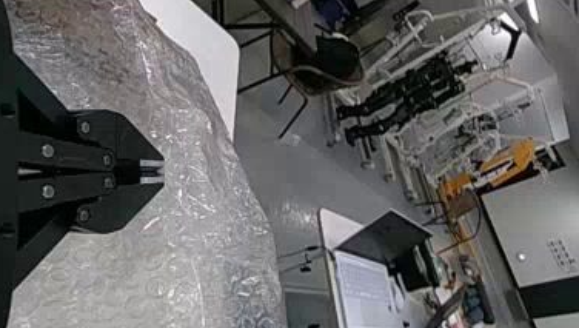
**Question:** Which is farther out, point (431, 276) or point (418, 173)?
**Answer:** Point (418, 173) is deeper.

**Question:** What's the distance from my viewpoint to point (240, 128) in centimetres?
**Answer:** Looks like 223cm.

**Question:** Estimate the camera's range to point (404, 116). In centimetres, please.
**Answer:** The camera is 321cm from point (404, 116).

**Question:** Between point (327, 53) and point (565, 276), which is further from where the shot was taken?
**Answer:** Looks like point (565, 276).

